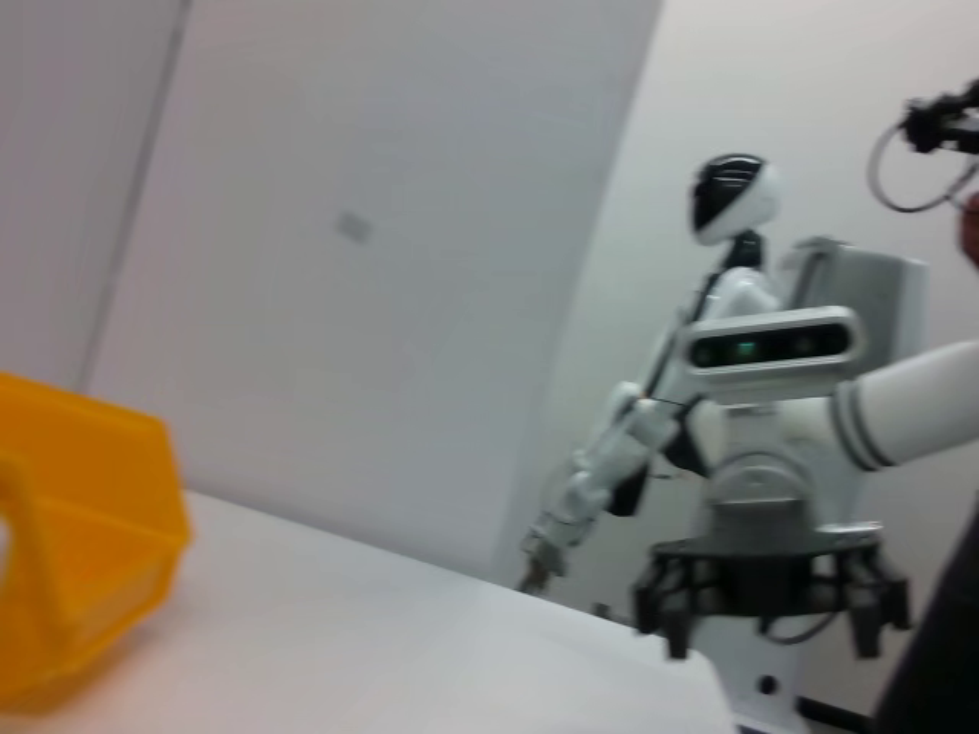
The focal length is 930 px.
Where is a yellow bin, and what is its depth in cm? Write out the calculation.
Pixel: (77, 552)
Edge pixels: (95, 401), (95, 676)
Span in the image = 676 - 401 = 275 px
Actual span ≈ 14.7 cm
Depth = focal length × actual span / span in the image = 930 × 14.7 / 275 = 49.7 cm
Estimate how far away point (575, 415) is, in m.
2.592
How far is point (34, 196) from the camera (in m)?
0.687
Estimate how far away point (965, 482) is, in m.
2.614
